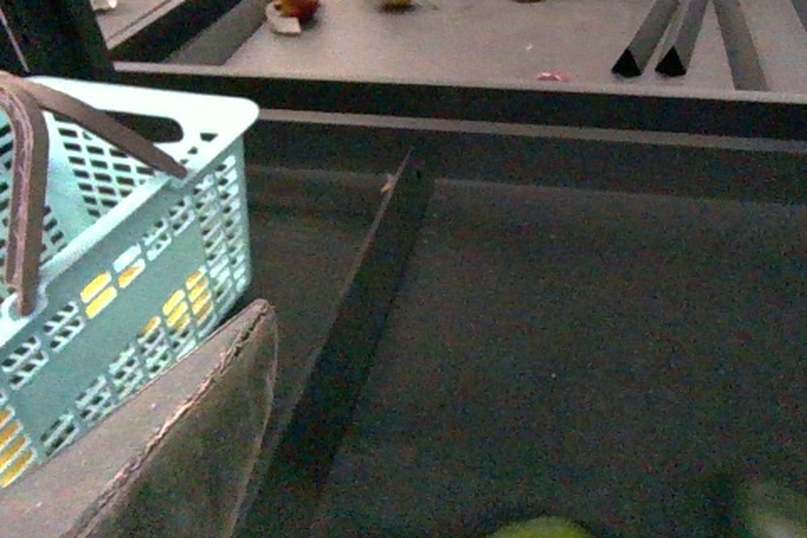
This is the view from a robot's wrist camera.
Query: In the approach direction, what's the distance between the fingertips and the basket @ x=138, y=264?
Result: Approx. 29.5 centimetres.
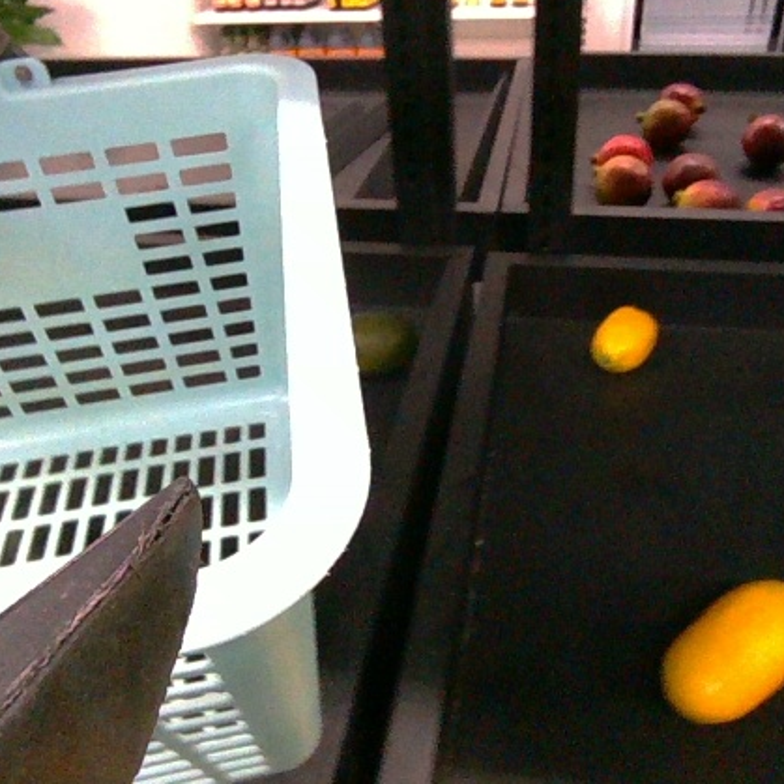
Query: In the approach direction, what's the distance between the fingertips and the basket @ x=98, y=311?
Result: Approx. 27.4 centimetres.
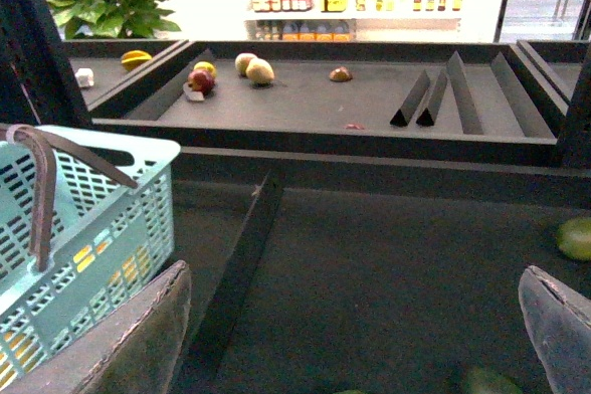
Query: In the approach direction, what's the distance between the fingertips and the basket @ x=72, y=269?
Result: Approx. 21.4 centimetres.
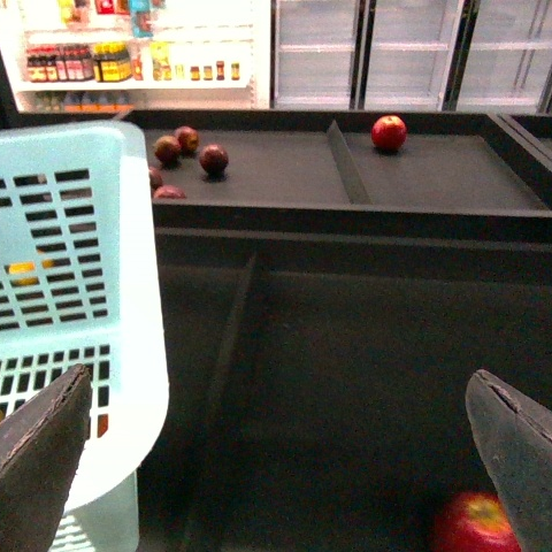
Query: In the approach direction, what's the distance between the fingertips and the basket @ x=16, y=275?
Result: Approx. 26.3 centimetres.
